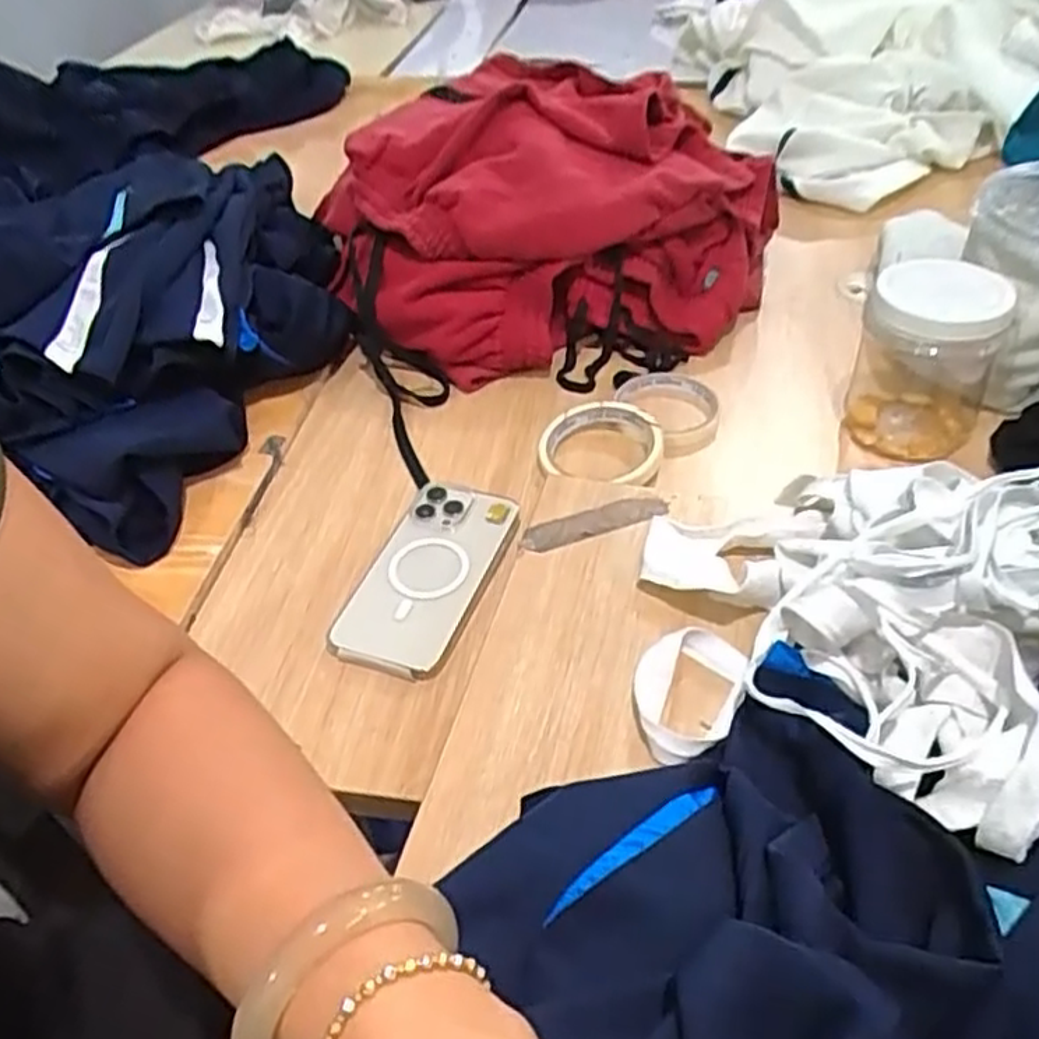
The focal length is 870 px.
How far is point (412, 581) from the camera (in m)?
0.586
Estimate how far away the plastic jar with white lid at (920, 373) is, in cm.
66.8
